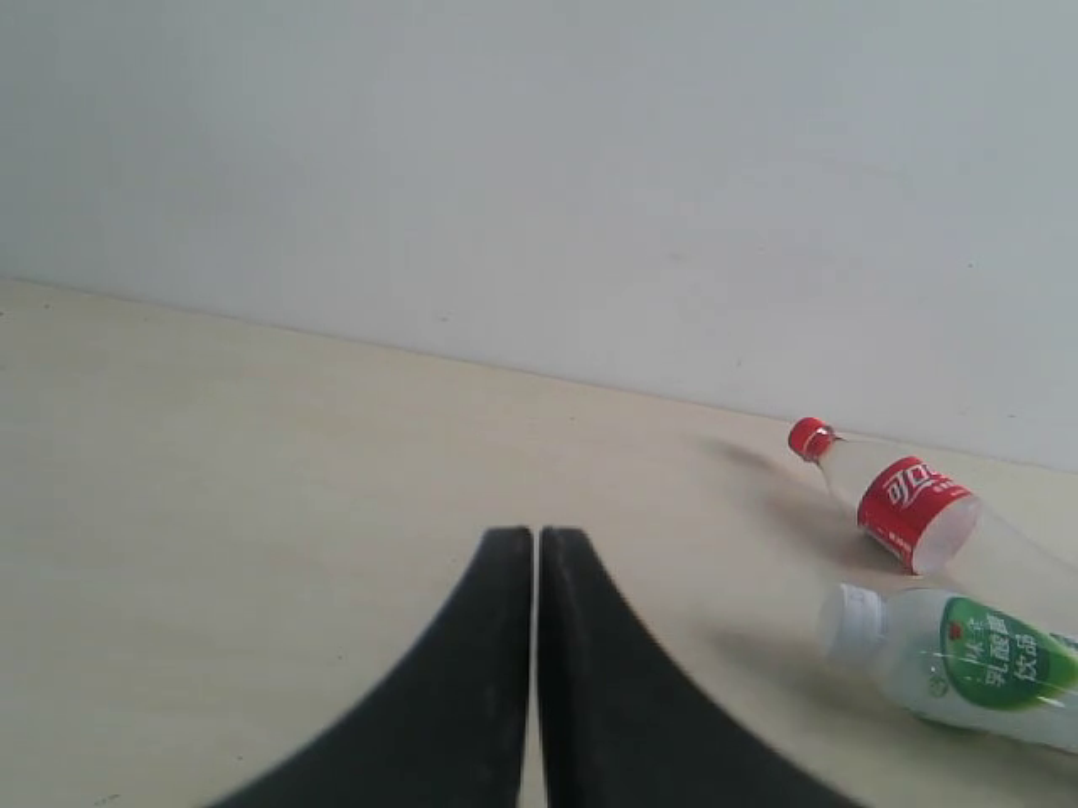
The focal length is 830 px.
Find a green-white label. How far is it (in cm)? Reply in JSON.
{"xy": [1004, 665], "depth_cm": 37.5}
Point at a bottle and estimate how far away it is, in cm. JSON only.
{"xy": [949, 657], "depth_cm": 37.9}
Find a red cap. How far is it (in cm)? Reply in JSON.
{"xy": [811, 438], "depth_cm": 61.5}
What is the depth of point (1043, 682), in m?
0.375
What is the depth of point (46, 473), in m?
0.460
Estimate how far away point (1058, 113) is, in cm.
61.4
